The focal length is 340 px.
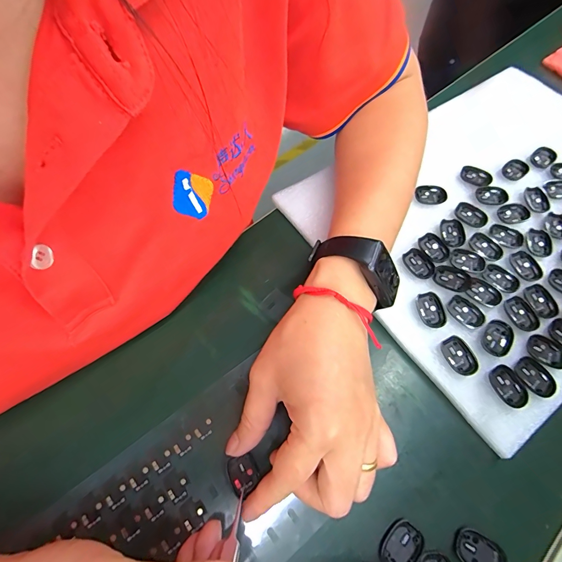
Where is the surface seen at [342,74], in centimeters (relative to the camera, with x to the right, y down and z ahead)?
(4.2, -14.2, 23.6)

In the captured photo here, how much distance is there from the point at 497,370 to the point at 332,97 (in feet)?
0.74

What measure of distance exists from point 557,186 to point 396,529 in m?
0.32

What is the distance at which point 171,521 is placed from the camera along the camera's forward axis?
21.0 cm

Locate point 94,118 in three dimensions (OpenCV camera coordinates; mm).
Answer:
(-71, -62, 130)

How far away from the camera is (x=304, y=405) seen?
0.580 ft

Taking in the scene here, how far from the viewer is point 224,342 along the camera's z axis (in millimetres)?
260

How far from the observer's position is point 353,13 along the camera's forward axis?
0.21m

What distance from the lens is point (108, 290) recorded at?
192 mm

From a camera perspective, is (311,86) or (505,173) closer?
(311,86)

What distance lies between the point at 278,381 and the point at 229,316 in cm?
8.9

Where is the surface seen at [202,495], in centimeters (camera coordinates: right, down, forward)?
(-4.9, 13.4, 21.6)

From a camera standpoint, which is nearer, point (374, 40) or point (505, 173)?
point (374, 40)

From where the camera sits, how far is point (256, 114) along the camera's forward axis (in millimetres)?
214

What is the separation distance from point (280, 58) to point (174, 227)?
0.12 metres

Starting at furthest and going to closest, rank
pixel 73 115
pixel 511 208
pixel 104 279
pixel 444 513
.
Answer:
pixel 511 208 > pixel 444 513 > pixel 104 279 > pixel 73 115

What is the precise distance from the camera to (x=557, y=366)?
0.800 feet

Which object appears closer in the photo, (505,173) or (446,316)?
(446,316)

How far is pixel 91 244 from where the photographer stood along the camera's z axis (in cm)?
17.3

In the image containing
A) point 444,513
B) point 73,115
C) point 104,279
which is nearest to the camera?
point 73,115

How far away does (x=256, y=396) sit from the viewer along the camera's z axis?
0.21 metres

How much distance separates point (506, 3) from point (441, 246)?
80.7cm

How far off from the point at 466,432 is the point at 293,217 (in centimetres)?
20.7
